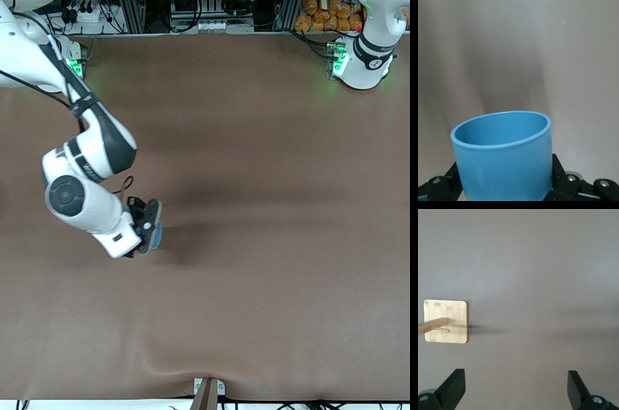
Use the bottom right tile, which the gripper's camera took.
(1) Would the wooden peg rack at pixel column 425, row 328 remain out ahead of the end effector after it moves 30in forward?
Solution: No.
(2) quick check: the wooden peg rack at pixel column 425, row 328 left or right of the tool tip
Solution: Easy: left.
